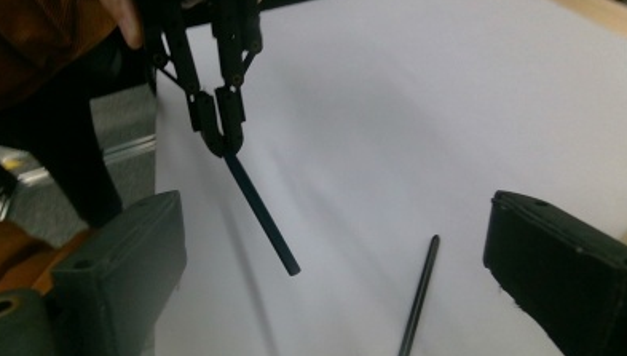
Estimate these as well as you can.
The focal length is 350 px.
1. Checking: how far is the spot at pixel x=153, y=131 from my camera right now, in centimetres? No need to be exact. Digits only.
138
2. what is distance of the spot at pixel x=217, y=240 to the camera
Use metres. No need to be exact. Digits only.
0.26
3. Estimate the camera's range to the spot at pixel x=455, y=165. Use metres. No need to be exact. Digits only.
0.28
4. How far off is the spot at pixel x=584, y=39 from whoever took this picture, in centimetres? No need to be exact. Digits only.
38
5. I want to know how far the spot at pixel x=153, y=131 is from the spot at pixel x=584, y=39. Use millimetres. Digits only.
1372
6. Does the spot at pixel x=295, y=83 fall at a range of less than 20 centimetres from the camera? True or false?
false
